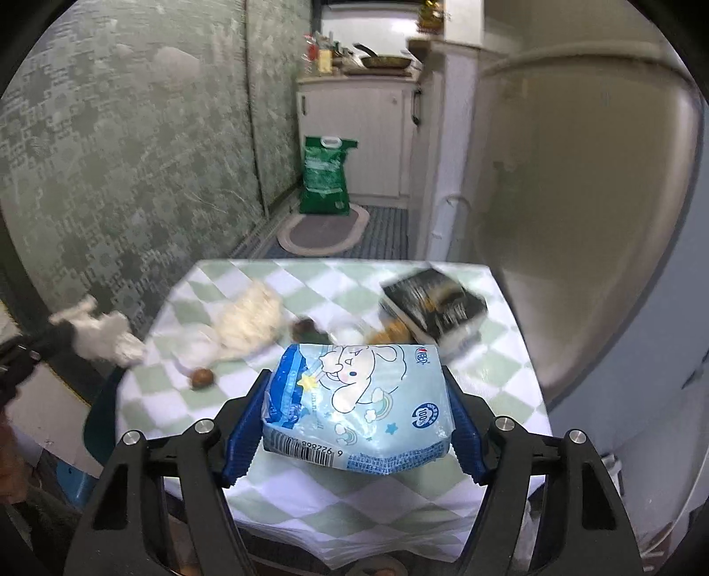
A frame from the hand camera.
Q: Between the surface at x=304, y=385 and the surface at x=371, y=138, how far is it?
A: 137.7 centimetres.
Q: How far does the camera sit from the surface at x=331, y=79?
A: 100.7 centimetres.
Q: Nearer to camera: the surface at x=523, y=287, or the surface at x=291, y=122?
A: The surface at x=523, y=287.
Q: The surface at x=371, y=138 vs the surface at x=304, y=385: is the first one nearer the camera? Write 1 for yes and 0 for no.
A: 0
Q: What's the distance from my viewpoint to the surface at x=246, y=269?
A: 26.0 centimetres.
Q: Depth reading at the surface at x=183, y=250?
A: 63.4 centimetres.
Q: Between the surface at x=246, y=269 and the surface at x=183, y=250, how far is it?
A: 52.8 centimetres.
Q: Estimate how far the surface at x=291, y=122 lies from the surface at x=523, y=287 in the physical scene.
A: 145.3 centimetres.
